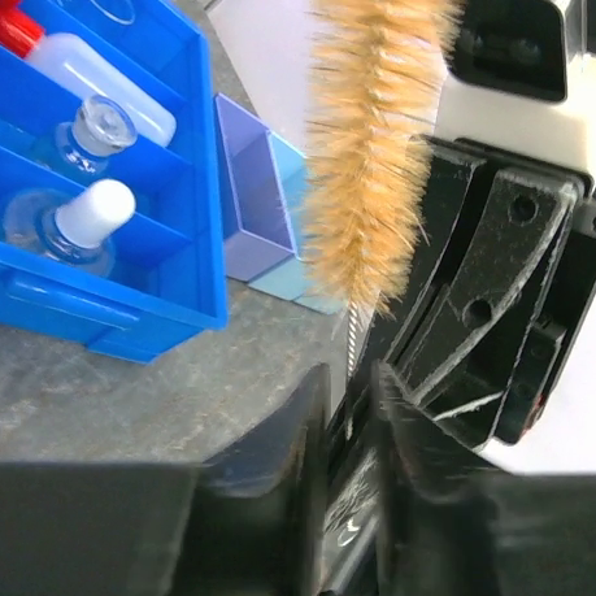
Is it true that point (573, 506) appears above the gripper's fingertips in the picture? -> No.
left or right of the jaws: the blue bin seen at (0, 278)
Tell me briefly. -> The blue bin seen at (0, 278) lies to the gripper's left.
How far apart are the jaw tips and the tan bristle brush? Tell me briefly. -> The tan bristle brush sits 0.08 m from the gripper's fingertips.
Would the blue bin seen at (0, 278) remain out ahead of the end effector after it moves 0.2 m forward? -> No
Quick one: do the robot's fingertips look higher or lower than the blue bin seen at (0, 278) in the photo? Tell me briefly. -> In the photo, the robot's fingertips appear lower than the blue bin seen at (0, 278).
